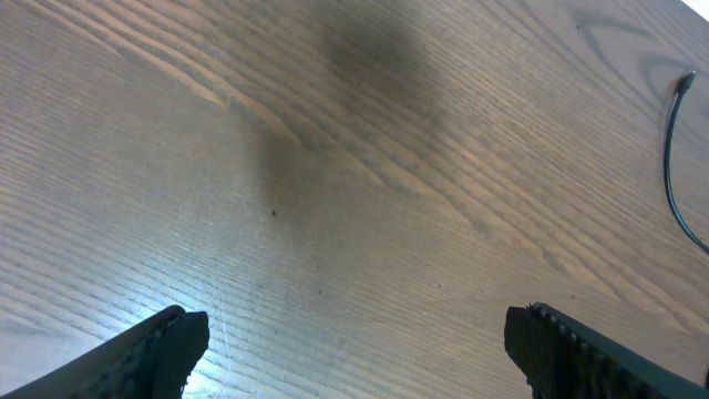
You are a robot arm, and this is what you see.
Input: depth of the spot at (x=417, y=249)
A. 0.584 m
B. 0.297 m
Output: B
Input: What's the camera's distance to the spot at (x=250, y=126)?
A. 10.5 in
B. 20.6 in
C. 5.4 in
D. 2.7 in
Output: A
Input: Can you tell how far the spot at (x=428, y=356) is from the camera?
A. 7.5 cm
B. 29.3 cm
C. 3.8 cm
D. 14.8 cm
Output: B
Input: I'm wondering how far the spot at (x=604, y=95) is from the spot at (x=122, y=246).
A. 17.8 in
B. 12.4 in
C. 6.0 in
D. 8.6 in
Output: A
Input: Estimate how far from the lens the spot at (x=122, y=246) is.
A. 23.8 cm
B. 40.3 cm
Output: A
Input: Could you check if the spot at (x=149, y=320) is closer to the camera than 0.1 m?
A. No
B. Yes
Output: B
